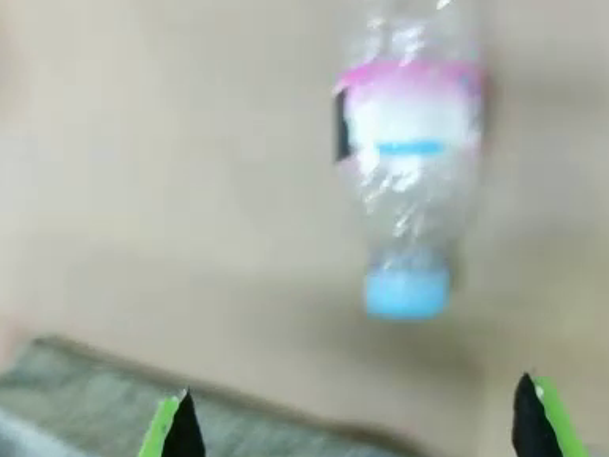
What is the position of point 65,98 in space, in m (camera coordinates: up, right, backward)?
(0.076, -0.139, -0.314)

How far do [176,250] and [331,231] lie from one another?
0.279 ft

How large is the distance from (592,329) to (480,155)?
8.8 centimetres

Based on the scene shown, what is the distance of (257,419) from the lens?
0.885 feet

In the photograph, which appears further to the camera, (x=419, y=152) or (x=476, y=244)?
(x=476, y=244)

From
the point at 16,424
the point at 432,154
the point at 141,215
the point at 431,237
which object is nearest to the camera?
the point at 432,154

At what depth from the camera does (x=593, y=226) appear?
0.714 ft

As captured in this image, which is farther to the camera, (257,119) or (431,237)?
(257,119)

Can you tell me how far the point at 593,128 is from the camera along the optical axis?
214 mm

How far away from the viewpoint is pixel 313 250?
26.5 centimetres

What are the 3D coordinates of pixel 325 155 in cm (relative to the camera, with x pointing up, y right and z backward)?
(3.3, 0.9, -25.8)

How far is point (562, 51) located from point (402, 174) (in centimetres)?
9.0

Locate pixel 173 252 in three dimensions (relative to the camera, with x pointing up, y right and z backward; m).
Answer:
(-0.012, -0.068, -0.294)

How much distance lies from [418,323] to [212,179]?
120mm

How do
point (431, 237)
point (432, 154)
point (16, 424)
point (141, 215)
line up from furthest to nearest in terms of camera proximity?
point (141, 215) > point (16, 424) > point (431, 237) > point (432, 154)

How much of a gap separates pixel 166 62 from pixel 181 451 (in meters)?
0.215

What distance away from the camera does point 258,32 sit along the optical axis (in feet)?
0.868

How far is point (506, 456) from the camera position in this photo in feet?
0.785

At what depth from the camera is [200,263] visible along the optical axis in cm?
28.9

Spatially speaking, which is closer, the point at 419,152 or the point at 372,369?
the point at 419,152

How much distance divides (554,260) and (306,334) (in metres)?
0.118

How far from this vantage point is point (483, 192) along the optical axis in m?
0.234

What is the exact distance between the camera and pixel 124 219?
30.4cm
